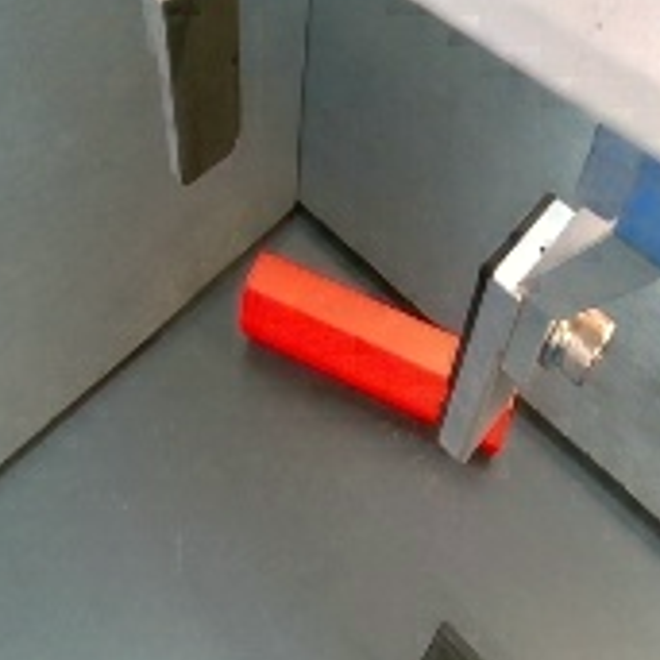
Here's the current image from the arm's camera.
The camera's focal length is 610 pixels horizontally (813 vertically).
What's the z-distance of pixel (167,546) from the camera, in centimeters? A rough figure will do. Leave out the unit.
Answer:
30
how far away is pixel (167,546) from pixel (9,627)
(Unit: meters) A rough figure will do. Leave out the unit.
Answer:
0.08
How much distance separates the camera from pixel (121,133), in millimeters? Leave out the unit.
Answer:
343
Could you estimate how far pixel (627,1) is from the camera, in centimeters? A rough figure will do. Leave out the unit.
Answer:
7
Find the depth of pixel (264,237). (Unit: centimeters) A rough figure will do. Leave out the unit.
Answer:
41
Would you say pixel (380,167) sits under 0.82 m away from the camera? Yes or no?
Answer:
Yes
